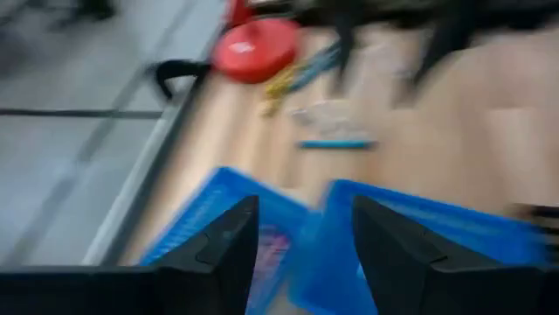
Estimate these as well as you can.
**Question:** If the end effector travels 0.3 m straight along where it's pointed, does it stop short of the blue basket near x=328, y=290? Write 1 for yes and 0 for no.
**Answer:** 0

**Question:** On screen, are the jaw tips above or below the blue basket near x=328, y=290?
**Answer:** above

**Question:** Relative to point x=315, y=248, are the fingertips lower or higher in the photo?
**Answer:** higher

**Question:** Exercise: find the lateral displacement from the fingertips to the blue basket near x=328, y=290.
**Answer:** 0.033 m right

